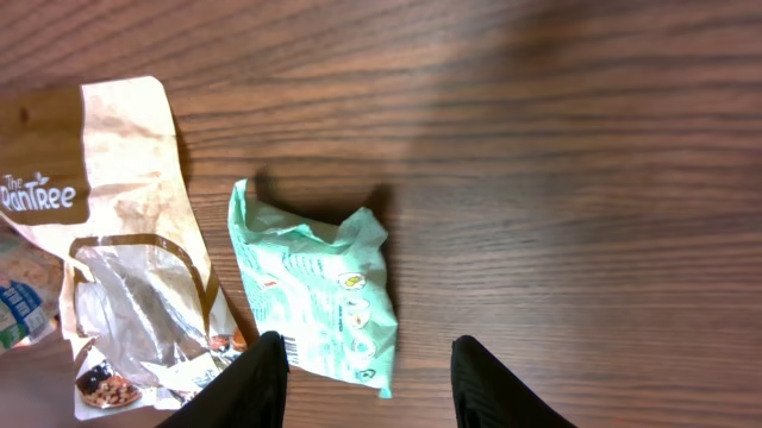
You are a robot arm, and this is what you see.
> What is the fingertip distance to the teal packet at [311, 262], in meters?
0.069
